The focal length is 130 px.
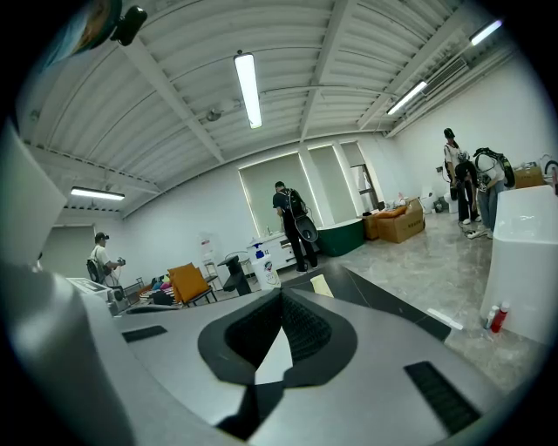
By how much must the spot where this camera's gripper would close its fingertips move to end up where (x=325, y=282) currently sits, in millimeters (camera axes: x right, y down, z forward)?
(160, 149, 313)

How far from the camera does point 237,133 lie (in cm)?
229.5

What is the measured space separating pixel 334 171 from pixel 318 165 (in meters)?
0.448

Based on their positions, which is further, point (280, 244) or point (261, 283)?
point (280, 244)

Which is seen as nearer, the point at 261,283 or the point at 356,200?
the point at 261,283

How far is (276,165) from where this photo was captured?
315.5 cm

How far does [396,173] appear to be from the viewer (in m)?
3.046

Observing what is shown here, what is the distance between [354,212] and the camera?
3.237 meters

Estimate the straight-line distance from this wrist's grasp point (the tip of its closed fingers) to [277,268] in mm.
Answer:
2600

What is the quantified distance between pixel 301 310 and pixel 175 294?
218.6 centimetres

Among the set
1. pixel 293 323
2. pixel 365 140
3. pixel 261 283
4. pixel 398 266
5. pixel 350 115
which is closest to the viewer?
pixel 293 323

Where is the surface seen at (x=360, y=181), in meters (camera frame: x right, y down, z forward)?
(2.339, -1.257, 3.447)

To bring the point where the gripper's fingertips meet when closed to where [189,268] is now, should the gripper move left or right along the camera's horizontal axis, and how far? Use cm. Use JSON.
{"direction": "left", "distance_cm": 137.1}

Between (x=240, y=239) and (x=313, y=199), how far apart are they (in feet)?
6.667

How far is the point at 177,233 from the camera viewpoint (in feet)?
9.201

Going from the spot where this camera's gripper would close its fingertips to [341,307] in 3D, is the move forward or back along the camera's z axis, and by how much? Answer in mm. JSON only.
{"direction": "back", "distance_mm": 20}

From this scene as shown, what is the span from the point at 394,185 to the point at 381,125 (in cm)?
189.9

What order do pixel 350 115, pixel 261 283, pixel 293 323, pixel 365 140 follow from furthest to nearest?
pixel 365 140 → pixel 350 115 → pixel 261 283 → pixel 293 323

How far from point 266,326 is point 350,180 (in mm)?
3785

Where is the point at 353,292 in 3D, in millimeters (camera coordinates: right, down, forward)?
(214, 201, 336)

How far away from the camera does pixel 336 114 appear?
241.5 centimetres

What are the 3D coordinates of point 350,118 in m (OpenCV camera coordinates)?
(1.779, -2.722, 2.635)

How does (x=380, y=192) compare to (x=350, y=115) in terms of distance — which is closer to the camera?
(x=350, y=115)

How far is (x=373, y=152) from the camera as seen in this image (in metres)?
3.096

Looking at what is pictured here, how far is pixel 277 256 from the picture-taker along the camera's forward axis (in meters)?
2.558

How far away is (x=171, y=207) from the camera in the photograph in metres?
2.808

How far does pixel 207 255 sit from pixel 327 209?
304.7 cm
